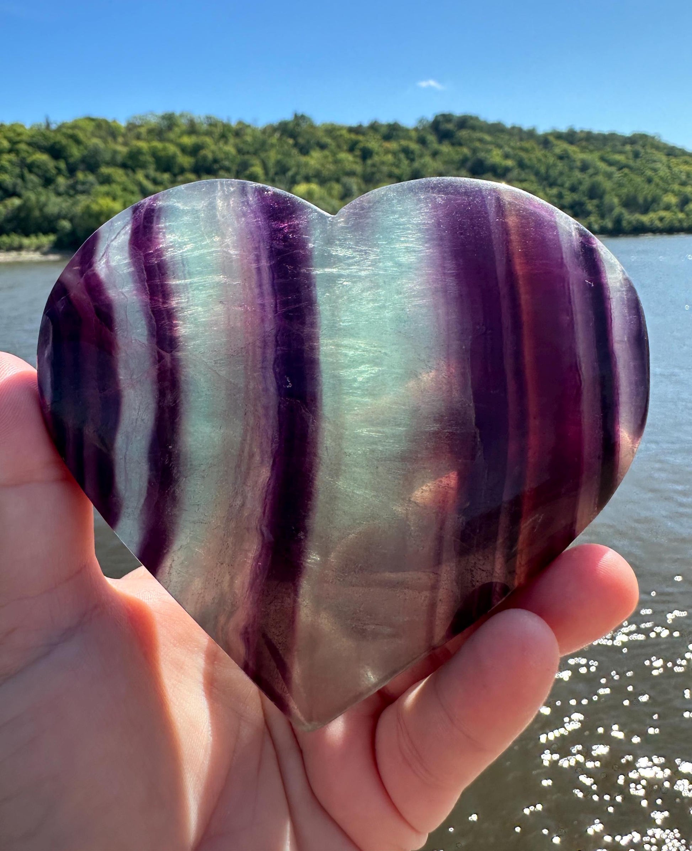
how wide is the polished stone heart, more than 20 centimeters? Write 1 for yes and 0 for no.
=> 0
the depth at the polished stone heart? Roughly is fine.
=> About 12 centimeters
